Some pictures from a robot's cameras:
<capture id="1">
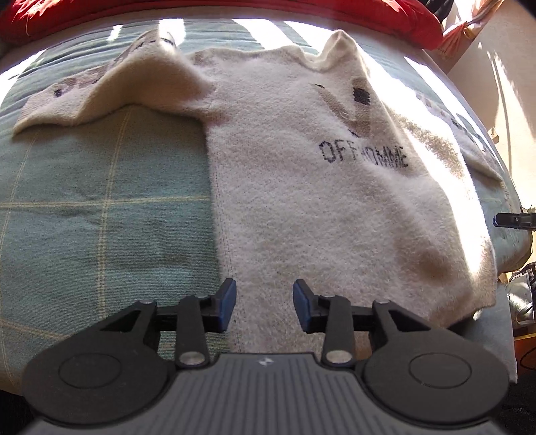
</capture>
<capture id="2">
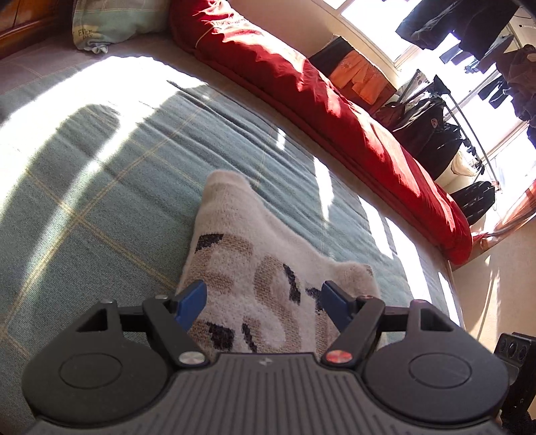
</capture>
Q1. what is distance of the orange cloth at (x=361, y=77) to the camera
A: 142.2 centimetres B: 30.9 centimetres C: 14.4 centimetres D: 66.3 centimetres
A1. A

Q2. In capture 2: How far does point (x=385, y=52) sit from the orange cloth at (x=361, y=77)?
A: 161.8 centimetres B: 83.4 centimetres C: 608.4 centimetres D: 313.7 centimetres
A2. B

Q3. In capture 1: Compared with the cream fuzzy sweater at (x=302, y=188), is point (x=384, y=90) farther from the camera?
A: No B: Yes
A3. B

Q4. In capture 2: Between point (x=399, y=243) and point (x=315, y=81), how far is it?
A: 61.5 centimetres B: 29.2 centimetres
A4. A

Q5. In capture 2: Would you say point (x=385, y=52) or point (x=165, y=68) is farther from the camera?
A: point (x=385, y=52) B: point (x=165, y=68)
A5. A

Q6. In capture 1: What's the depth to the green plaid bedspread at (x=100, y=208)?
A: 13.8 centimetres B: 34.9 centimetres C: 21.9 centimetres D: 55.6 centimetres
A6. C

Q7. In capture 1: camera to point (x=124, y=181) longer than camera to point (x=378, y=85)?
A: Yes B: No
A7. B

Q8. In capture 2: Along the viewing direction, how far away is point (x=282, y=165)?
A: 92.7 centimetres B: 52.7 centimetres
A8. B

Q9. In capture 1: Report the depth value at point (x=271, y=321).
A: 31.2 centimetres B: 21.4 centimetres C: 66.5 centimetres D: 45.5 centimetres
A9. B

